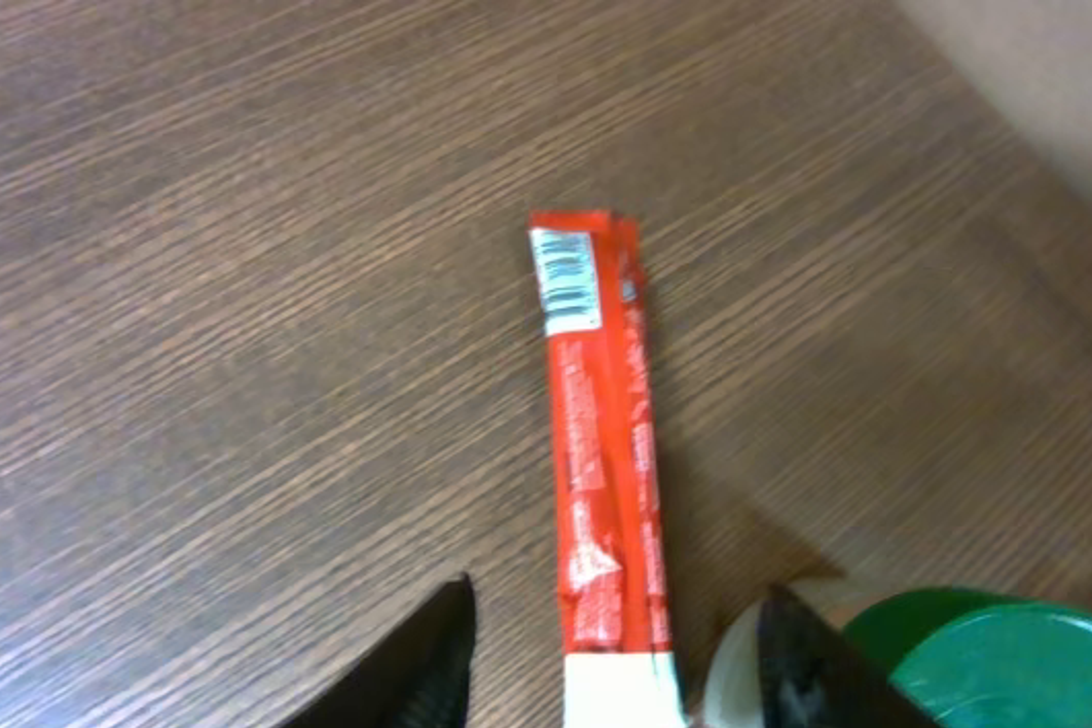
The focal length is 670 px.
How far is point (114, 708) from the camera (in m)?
0.158
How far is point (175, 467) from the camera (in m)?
0.174
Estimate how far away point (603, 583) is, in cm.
17.1
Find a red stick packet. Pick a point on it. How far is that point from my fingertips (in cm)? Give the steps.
Where the fingertips would meet: at (615, 612), depth ~ 9.5 cm
Red stick packet: at (620, 679), depth ~ 16.6 cm
Forward = object depth - fingertip depth = 16.6 - 9.5 = 7.1 cm
Right of the fingertips ~ 0.1 cm
Down from the fingertips ~ 4.3 cm
Total distance = sqrt(forward**2 + right**2 + down**2) = sqrt(7.1**2 + 0.1**2 + 4.3**2) = 8.3 cm
